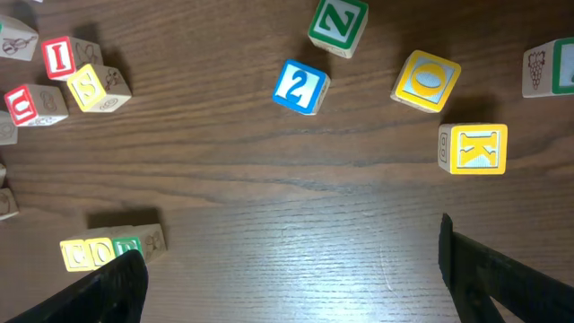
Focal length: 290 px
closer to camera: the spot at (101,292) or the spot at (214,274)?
The spot at (101,292)

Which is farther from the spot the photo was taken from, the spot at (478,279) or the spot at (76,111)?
The spot at (76,111)

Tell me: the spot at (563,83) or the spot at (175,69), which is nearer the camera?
The spot at (563,83)

